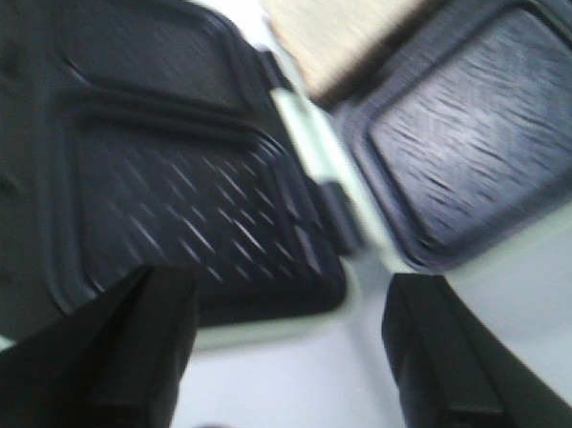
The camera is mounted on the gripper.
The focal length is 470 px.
Let me know the depth of the point at (508,250). (Unit: centimeters) Round it. Leave out the unit.
22
Distance from camera to the point at (159,214): does it exceed 30cm?
No.
Give me the depth of the point at (464,113). (Unit: centimeters) Round it. Leave out the unit.
24
Estimate, in the real 3D scene, the distance from the point at (188,113) to the point at (263,115). (Unit: centimeters) Round it. Leave out the unit.
6
Depth to the point at (508,236), please. (Unit: centimeters) Round it. Leave out the unit.
22
